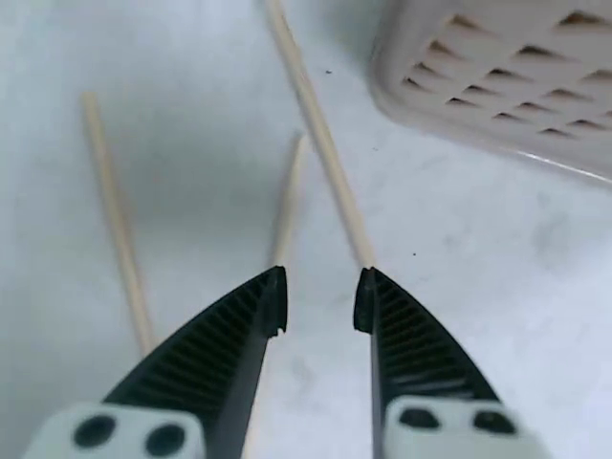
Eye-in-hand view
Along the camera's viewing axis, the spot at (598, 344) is 18 cm out.
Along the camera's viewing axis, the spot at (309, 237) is 18 cm out.
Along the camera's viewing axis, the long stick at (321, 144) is 18 cm out.
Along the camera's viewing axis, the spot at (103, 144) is 18 cm out.
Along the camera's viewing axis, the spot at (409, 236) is 18 cm out.
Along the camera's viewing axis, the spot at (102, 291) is 18 cm out.
